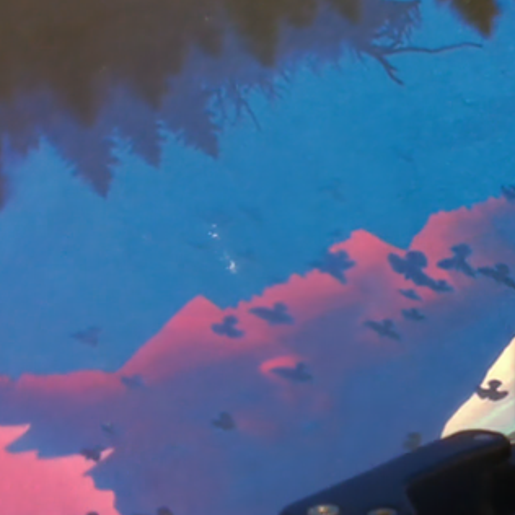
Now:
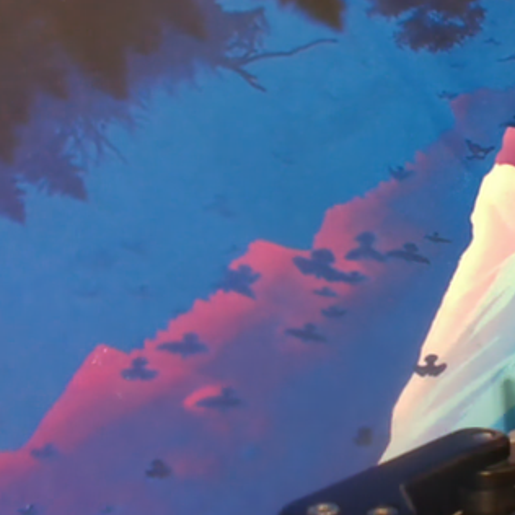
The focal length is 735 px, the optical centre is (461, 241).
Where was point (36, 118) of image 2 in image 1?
[189, 70]
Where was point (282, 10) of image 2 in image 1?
[437, 6]
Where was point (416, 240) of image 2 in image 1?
[510, 263]
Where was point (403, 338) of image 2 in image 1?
[473, 357]
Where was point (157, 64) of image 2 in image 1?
[307, 39]
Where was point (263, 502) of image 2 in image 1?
[308, 477]
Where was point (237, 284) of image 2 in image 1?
[332, 267]
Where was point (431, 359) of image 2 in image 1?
[494, 384]
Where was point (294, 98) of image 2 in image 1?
[427, 97]
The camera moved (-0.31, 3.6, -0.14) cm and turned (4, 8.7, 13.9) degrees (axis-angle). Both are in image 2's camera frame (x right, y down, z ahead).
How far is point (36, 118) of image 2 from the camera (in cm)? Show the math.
Same point in image 1: (189, 70)
Lens distortion: small
Without the rotation = (189, 70) rotated by (-4, -8.7, -13.9) degrees = (28, 201)
Parallax in y = 201 - 118 = 83 px
Pixels from centre = 201 - 241 = -40 px
Depth = (focal length · move down - pixels from centre · move ahead) / parallax = (735 · 3.6 - (-40) · (-0.14)) / 83 = (2646 - 5.6) / 83 = 2640.4 / 83 = 31.8 cm
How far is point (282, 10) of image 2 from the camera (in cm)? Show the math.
Same point in image 1: (437, 6)
Lens distortion: small
Without the rotation = (437, 6) rotated by (-4, -8.7, -13.9) degrees = (276, 83)
Parallax in y = 83 - 10 = 73 px
Pixels from centre = 83 - 241 = -158 px
Depth = (focal length · move down - pixels from centre · move ahead) / parallax = (735 · 3.6 - (-158) · (-0.14)) / 73 = (2646 - 22.12) / 73 = 2623.88 / 73 = 35.9 cm
